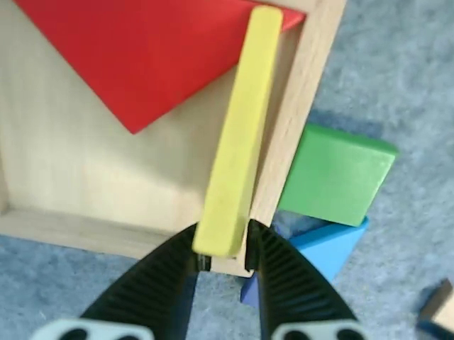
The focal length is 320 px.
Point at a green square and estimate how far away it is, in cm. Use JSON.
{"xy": [339, 169], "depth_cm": 11.8}
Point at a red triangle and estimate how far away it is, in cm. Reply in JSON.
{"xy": [144, 53], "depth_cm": 10.0}
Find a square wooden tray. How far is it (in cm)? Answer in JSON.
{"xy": [72, 164], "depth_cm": 13.0}
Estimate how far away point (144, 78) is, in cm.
10.4
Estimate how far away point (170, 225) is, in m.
0.14
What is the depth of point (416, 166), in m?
0.13
